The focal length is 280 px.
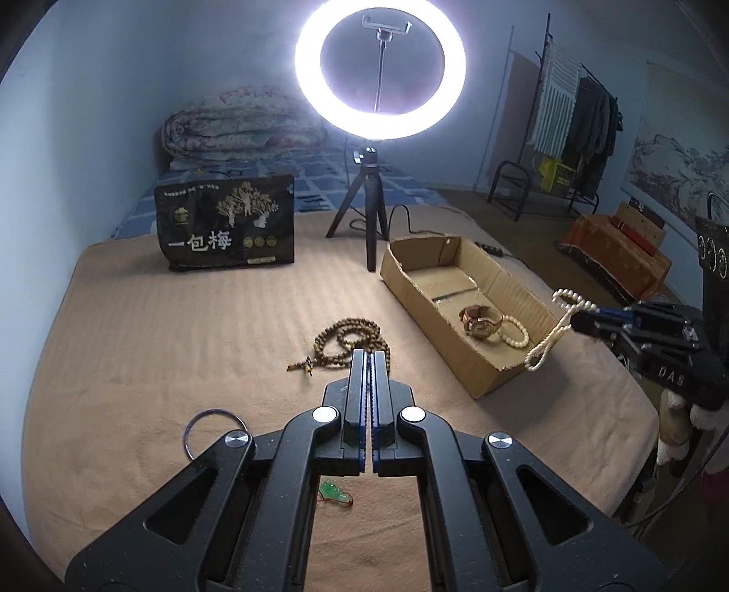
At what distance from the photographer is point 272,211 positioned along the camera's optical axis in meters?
0.41

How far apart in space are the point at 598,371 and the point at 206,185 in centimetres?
70.9

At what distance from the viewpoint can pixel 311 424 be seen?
72 millimetres

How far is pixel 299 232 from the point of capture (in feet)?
1.80

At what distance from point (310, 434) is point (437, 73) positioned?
0.48 meters

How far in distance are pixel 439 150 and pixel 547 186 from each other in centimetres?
94.0

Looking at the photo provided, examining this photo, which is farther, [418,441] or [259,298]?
[259,298]

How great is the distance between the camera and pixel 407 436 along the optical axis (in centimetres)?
7.3

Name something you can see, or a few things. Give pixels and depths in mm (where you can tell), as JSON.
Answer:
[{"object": "black printed bag", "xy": [226, 223], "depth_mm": 399}, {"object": "tripod", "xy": [372, 213], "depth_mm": 460}, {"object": "cardboard box", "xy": [428, 313], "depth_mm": 342}, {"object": "brown bead strand", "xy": [351, 339]}, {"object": "folded quilt", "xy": [241, 125], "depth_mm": 895}]

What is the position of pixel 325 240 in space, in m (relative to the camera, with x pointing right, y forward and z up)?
(-0.078, 0.540, 0.093)

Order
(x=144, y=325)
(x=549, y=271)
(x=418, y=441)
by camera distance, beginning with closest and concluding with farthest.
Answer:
1. (x=418, y=441)
2. (x=144, y=325)
3. (x=549, y=271)

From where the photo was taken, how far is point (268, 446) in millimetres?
67

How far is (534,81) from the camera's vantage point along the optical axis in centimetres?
159.4

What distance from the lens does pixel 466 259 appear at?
0.49 m

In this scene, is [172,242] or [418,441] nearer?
[418,441]

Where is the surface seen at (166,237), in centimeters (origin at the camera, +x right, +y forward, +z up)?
(-32.3, 36.7, 8.1)

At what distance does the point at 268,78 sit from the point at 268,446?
155.2 cm

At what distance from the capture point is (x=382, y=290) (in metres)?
0.44
